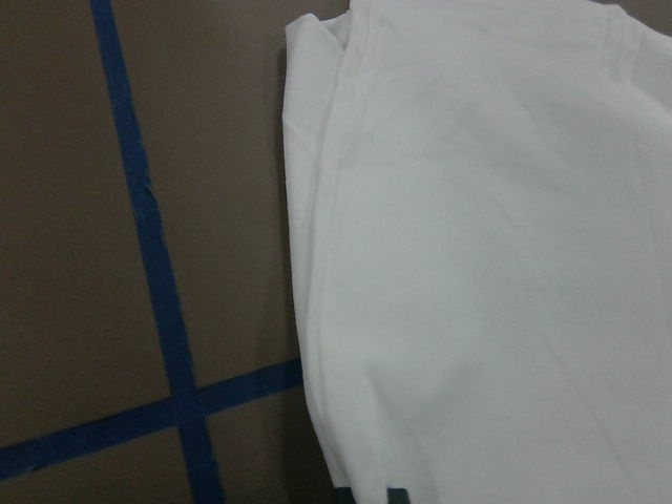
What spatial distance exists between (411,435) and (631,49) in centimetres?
29.3

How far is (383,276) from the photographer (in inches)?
8.03

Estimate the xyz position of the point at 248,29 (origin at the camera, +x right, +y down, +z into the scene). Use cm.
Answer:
(-4.8, -12.2, 26.4)

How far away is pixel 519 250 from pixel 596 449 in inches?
3.38

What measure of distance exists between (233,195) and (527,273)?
13.4 cm

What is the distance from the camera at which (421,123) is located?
246 mm

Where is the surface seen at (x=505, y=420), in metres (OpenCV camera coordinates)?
(0.064, 0.063, 0.185)

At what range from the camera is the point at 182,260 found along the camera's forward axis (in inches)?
7.65

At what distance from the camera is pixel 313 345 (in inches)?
6.96

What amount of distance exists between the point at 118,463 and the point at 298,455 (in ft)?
0.193

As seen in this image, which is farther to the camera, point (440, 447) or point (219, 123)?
point (219, 123)

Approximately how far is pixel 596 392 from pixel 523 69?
0.183 metres

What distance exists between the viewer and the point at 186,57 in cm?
24.7

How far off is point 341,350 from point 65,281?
4.18 inches

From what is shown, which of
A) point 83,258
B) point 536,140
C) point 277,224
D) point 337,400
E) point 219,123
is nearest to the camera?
point 337,400

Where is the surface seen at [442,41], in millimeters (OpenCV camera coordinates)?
(61, -123, 281)

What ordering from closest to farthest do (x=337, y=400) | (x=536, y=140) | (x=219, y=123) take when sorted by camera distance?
(x=337, y=400), (x=219, y=123), (x=536, y=140)

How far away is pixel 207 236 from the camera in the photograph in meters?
0.201

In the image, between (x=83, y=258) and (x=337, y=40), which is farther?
(x=337, y=40)

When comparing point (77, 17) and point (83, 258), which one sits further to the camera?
point (77, 17)

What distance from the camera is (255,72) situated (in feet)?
0.820

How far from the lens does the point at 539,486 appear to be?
0.176m

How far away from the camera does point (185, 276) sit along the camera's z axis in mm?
191
